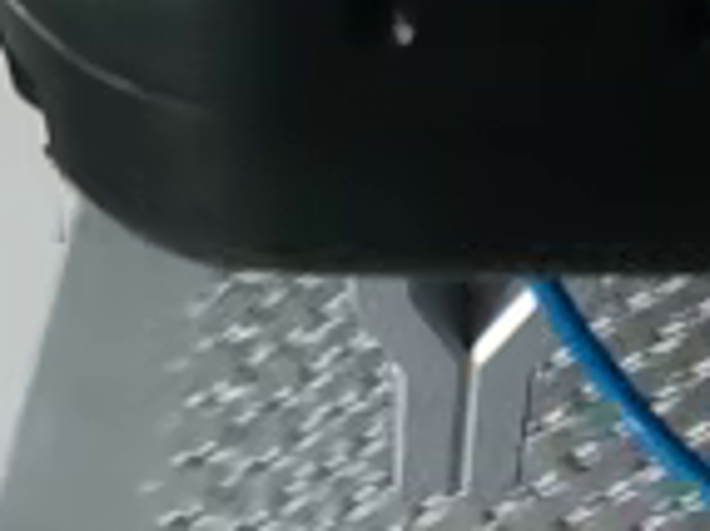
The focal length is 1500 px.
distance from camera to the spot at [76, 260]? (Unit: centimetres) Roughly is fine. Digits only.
49
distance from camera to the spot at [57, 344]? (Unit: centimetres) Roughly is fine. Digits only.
47
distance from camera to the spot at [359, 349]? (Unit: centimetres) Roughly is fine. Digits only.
45
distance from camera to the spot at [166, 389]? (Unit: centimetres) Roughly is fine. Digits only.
45
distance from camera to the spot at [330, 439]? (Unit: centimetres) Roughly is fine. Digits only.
43
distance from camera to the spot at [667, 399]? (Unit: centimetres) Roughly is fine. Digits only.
42
